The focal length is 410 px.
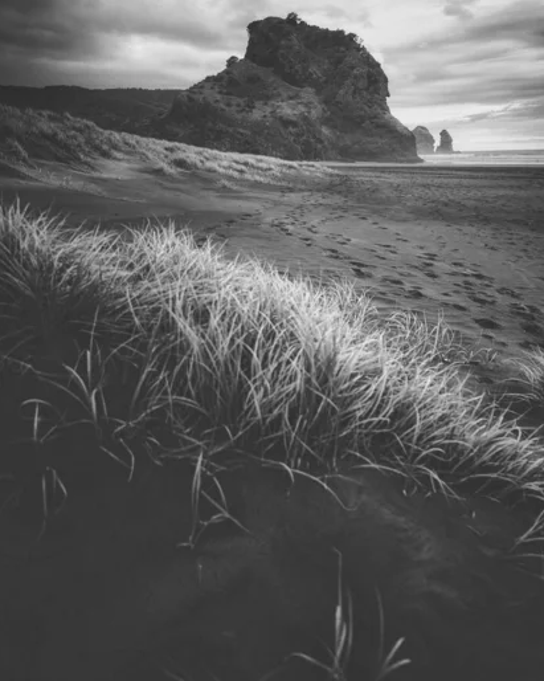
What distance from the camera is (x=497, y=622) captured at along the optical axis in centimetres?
109

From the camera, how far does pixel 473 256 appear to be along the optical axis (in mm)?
5969

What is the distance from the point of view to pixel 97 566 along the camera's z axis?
1.08 m

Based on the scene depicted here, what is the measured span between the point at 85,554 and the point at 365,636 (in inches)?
28.7

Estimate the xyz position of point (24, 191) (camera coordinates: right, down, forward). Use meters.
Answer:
(-3.19, -1.93, 5.32)

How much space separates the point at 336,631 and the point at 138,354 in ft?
3.62

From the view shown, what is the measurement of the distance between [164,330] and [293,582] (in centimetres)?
106

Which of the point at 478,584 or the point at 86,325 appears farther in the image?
the point at 86,325

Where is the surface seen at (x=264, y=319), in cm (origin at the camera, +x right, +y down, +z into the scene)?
(-3, -9, 182)

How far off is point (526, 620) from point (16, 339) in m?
1.84

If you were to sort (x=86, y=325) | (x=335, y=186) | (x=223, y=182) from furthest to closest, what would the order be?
(x=335, y=186) → (x=223, y=182) → (x=86, y=325)

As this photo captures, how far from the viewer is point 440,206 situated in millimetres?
11155

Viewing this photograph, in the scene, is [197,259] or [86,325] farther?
[197,259]

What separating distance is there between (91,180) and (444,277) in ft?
22.4

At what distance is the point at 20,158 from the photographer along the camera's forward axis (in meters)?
7.40

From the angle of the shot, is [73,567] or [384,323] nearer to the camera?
[73,567]

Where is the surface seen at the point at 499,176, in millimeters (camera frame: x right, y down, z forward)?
(13641, -9818, 23755)

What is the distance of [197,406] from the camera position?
137 cm

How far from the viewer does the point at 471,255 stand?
6.04 metres

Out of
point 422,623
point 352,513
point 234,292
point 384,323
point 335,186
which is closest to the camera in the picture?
point 422,623

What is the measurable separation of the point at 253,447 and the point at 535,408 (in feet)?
5.86

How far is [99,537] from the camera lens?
3.69 feet

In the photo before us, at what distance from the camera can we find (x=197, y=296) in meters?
1.92
